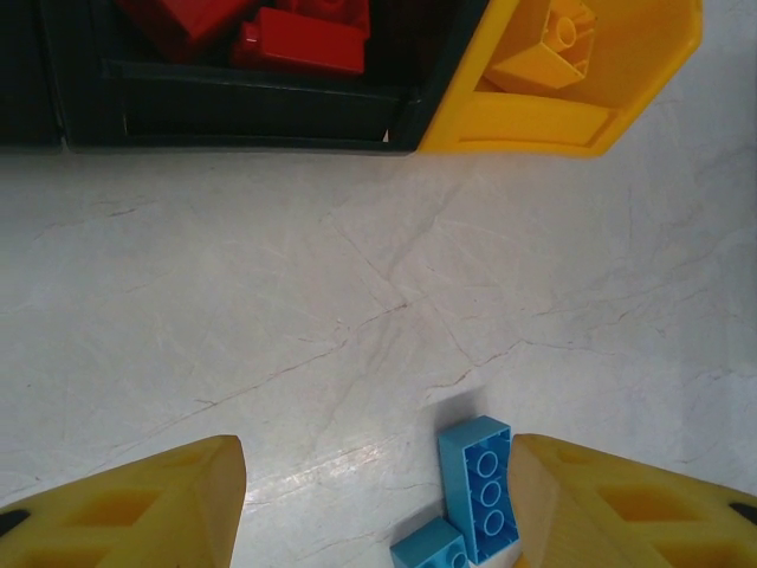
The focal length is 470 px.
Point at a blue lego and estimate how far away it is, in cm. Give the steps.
Location: (434, 544)
Edge pixels: (399, 542), (463, 542)
Size in pixels = 463 − 399 = 64 px
Physical size ≈ 3.1 cm
Depth = focal length × physical size ÷ size in pixels = 470 × 3.1 ÷ 64 = 22.8 cm
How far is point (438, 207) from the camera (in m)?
0.232
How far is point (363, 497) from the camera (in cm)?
22.0
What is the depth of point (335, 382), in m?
0.210
